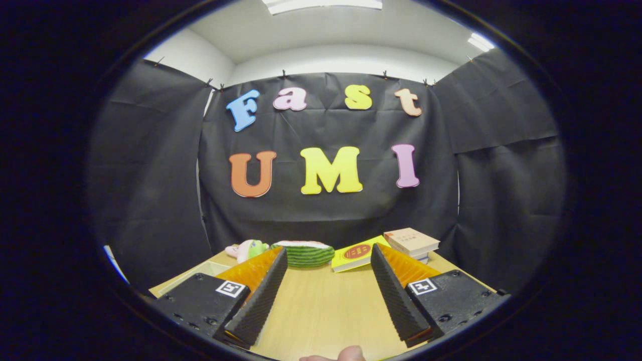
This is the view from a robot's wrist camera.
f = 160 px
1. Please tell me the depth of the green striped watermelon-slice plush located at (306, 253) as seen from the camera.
614 mm, roughly.
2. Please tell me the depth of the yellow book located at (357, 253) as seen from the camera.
639 mm, roughly.
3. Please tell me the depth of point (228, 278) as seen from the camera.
74 mm, roughly.
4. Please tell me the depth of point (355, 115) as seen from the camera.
968 mm, roughly.
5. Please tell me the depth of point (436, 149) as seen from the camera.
923 mm, roughly.
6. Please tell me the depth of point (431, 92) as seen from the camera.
933 mm, roughly.
